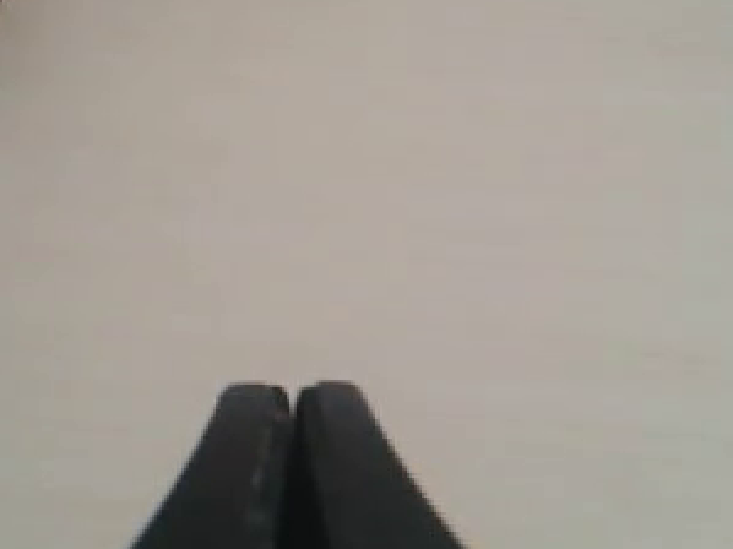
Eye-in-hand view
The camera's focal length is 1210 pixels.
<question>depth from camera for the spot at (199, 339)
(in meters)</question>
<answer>That's 0.386 meters.</answer>
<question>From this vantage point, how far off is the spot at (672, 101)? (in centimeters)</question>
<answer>Looks like 53.8 centimeters.</answer>
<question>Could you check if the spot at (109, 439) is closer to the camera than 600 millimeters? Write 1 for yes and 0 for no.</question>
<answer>1</answer>
